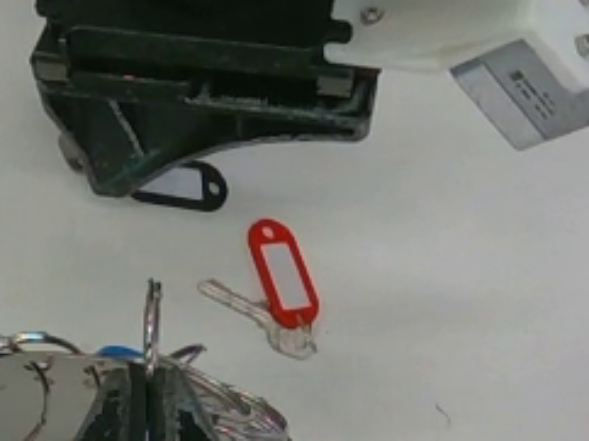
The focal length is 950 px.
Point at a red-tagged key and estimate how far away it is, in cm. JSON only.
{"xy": [273, 249], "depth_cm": 39.1}
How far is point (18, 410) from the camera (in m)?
0.16
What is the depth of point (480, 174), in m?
0.47
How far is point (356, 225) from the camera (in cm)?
41.7
